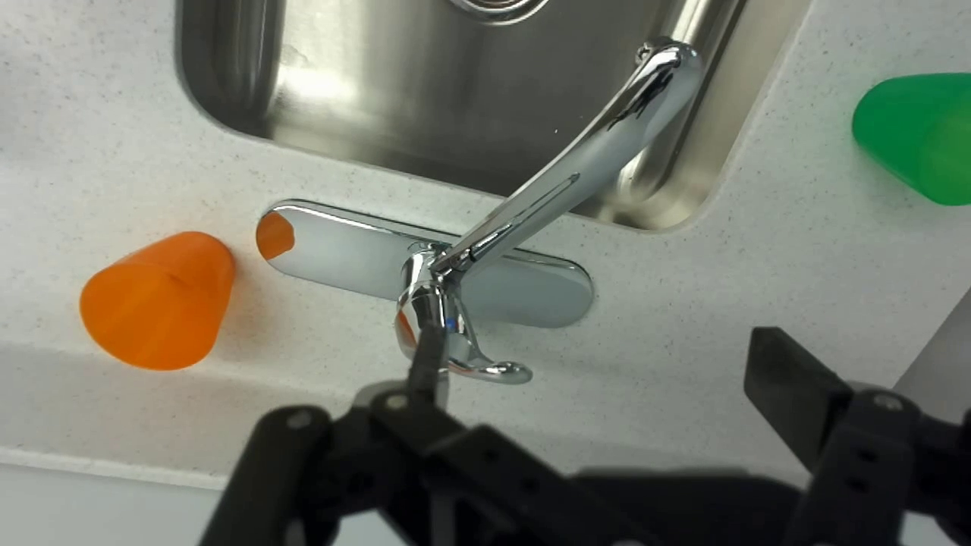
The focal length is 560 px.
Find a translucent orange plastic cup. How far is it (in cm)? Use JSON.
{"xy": [163, 299], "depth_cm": 40.1}
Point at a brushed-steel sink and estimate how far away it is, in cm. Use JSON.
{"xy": [470, 99], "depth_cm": 52.4}
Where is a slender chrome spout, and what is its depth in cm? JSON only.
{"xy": [561, 182], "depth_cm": 27.0}
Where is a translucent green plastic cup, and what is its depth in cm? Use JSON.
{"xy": [914, 136], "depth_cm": 33.5}
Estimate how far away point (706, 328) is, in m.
0.472
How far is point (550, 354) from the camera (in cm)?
47.4
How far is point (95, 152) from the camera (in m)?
0.373
